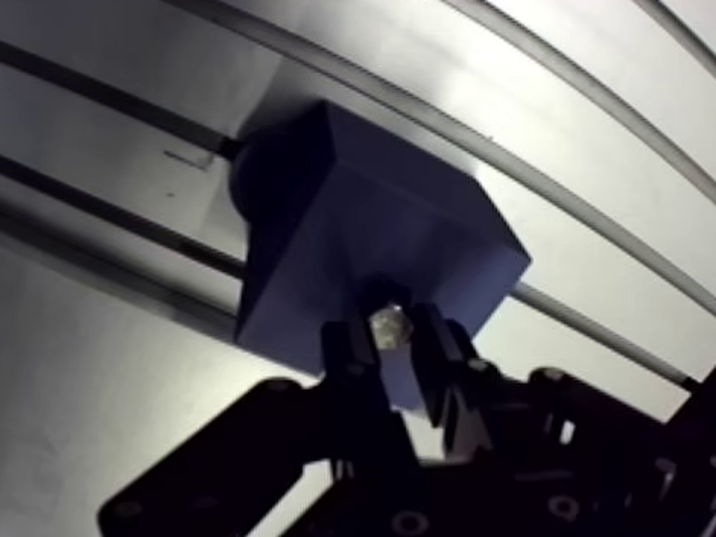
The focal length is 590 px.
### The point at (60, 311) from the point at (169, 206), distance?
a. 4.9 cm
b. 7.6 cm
b. 7.6 cm

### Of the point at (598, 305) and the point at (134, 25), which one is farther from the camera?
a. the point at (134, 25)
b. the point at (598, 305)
b. the point at (598, 305)

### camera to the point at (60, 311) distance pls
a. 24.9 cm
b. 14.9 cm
a. 24.9 cm

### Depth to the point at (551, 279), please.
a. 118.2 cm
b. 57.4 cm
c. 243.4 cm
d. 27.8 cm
d. 27.8 cm

